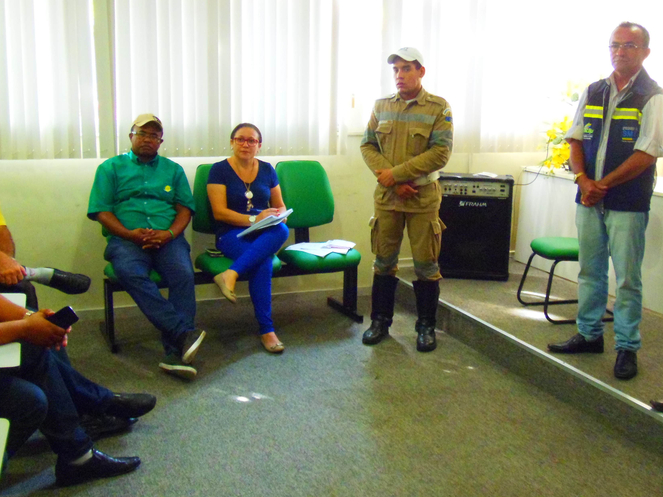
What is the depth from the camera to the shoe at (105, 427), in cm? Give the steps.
Edges: (80, 422), (137, 421)
Actual size across the line of sight ≈ 25.5 cm
Size in the image = sqrt((137 - 80)^2 + (422 - 421)^2) = 57 px
Focal length ≈ 740 px
Depth = focal length * actual size / size in the image = 740 * 25.5 / 57 = 331.1 cm
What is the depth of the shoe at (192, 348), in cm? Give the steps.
Edges: (199, 329), (183, 362)
Actual size across the line of sight ≈ 20.6 cm
Size in the image = sqrt((199 - 183)^2 + (362 - 329)^2) = 37 px
Depth = focal length * actual size / size in the image = 740 * 20.6 / 37 = 412.0 cm
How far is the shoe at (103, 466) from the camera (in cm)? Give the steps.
Edges: (55, 476), (139, 457)
Actual size across the line of sight ≈ 34.6 cm
Size in the image = sqrt((139 - 55)^2 + (476 - 457)^2) = 86 px
Depth = focal length * actual size / size in the image = 740 * 34.6 / 86 = 297.7 cm
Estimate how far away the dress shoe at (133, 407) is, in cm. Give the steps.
Edges: (108, 405), (155, 405)
Actual size across the line of sight ≈ 21.3 cm
Size in the image = 155 - 108 = 47 px
Depth = focal length * actual size / size in the image = 740 * 21.3 / 47 = 335.4 cm
